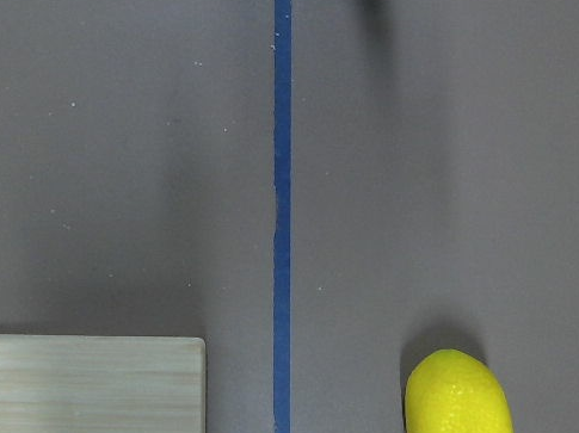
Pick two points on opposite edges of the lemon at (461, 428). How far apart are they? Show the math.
Real span ≈ 5.5 cm
Opposite edges: (406, 428), (512, 428)
Span in pixels = 512 - 406 = 106 px
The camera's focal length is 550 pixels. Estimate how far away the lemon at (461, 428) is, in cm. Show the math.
Depth = focal length * real span / span in pixels = 550 * 5.5 / 106 = 28.5 cm
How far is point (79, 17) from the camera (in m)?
0.331
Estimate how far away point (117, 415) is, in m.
0.318
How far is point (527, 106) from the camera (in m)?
0.329
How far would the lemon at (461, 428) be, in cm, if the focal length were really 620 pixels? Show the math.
Depth = focal length * real span / span in pixels = 620 * 5.5 / 106 = 32.2 cm
